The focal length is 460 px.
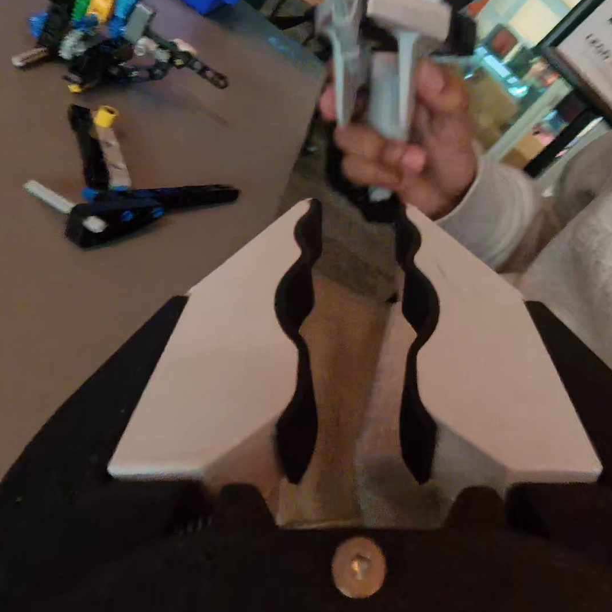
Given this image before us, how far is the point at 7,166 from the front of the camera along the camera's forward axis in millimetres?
196

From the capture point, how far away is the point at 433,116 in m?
0.252

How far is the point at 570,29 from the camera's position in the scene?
57.5 centimetres

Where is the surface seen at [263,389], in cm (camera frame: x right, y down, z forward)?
(-0.6, 1.3, 7.9)

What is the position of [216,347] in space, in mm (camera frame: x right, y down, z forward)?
(-15, 6, 87)

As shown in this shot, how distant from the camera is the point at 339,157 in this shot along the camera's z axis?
0.971 feet

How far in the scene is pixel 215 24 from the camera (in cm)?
44.9

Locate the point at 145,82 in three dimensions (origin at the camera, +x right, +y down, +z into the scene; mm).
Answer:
(-100, -145, 297)

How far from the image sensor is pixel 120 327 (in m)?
0.181

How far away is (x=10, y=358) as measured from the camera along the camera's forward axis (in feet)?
0.506

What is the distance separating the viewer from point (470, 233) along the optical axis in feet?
1.119

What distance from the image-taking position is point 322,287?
0.281 metres
